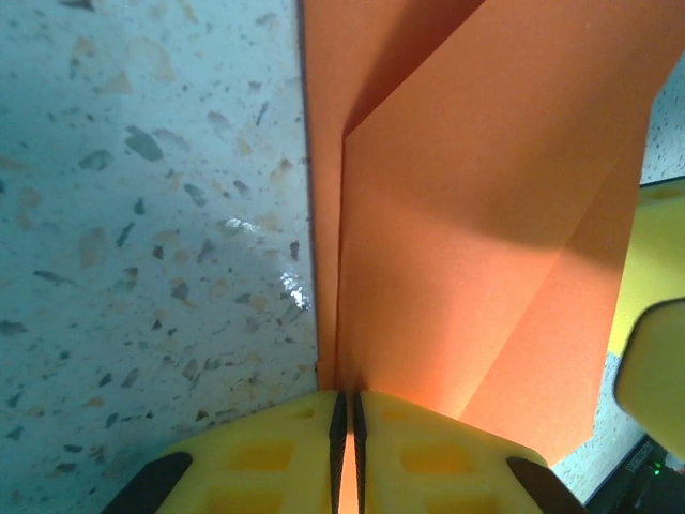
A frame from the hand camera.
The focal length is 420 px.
1. Could you tell me the side and height adjustment to line the gripper up with the orange paper located at (488, 120)?
30 mm right and 58 mm up
2. How far away along the pointing direction is the orange paper located at (488, 120) from the gripper fingertips?
27 mm
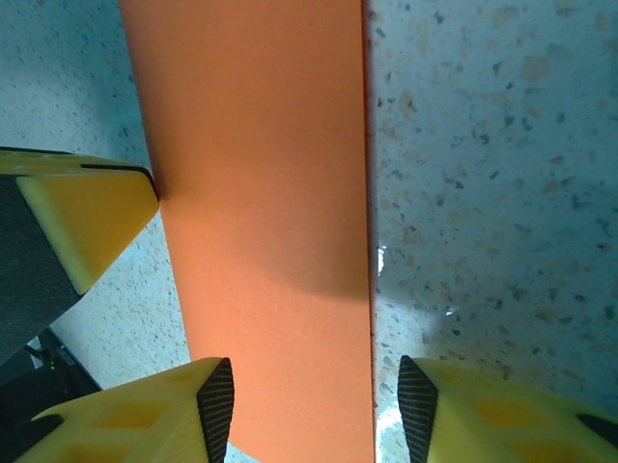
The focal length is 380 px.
3. Could you tell me the side and height adjustment to line the gripper up with the orange paper located at (249, 84)?
19 mm left and 63 mm up
4. How far away along the pointing direction is the orange paper located at (249, 84) from the gripper fingertips?
48 mm
